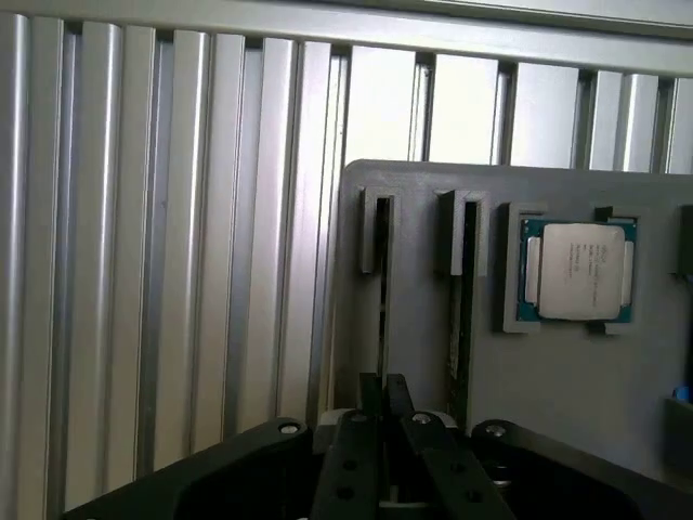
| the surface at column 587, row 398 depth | 20cm |
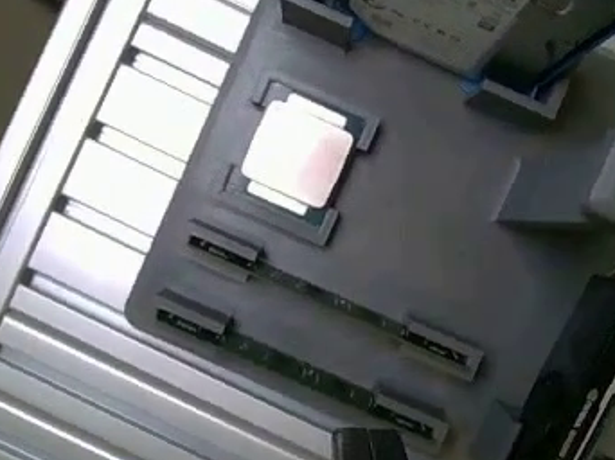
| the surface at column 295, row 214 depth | 32cm |
